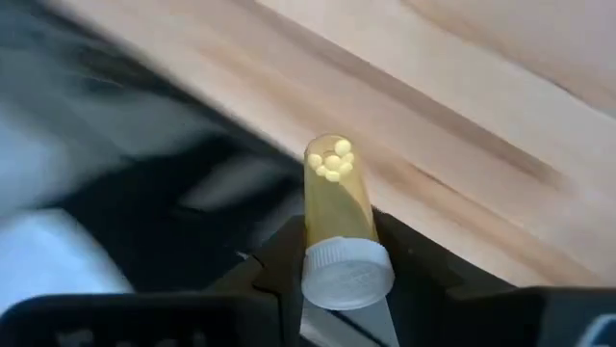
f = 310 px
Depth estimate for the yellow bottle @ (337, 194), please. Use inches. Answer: 4 in
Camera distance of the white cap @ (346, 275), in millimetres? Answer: 83 mm
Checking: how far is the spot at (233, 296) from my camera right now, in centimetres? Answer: 4 cm
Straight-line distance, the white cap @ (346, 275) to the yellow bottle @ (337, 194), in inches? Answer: 1 in
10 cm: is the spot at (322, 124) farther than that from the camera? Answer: yes
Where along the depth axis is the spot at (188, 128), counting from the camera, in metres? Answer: 0.29 m
